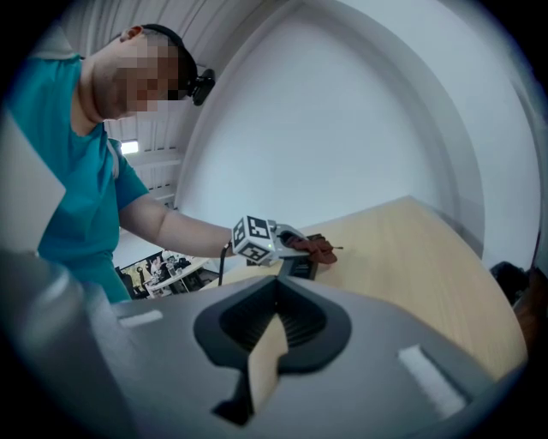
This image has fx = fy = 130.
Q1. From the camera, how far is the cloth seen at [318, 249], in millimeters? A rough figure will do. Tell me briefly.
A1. Around 321 mm.

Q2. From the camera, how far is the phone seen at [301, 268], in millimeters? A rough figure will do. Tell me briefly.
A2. Around 330 mm.

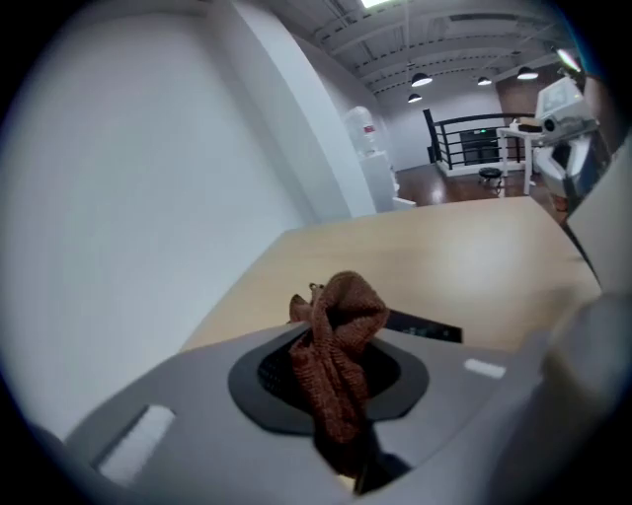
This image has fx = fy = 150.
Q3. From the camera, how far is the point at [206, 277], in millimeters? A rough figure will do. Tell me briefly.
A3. Around 465 mm.

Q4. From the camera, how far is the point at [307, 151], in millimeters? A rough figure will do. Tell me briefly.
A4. Around 731 mm.

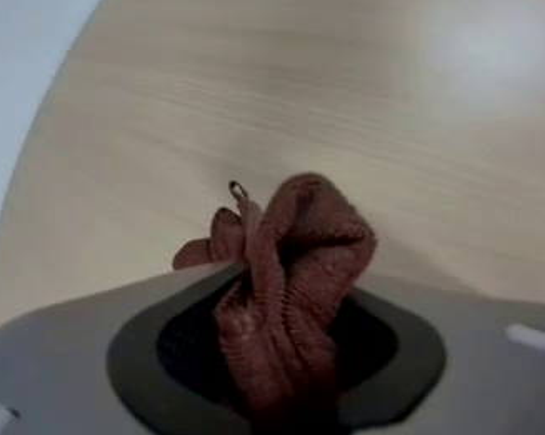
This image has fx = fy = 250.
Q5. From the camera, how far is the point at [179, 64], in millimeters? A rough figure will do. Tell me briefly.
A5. Around 231 mm.

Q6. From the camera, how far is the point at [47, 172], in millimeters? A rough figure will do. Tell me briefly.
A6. Around 255 mm.

